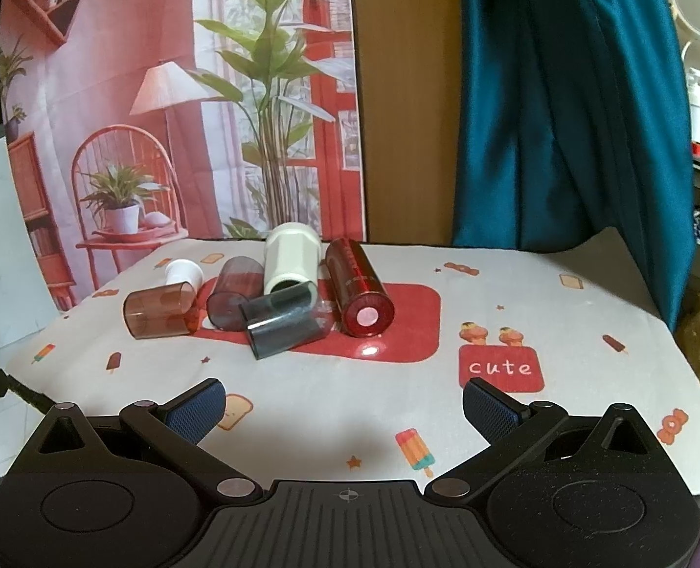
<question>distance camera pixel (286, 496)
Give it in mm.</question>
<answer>54 mm</answer>
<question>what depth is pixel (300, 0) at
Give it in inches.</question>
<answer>25.9 in</answer>
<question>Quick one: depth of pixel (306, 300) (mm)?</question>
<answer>411 mm</answer>
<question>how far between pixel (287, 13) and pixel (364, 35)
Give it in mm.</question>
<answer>192 mm</answer>
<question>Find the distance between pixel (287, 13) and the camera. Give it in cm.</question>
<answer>67.4 cm</answer>
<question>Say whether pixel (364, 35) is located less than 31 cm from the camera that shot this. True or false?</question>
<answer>false</answer>
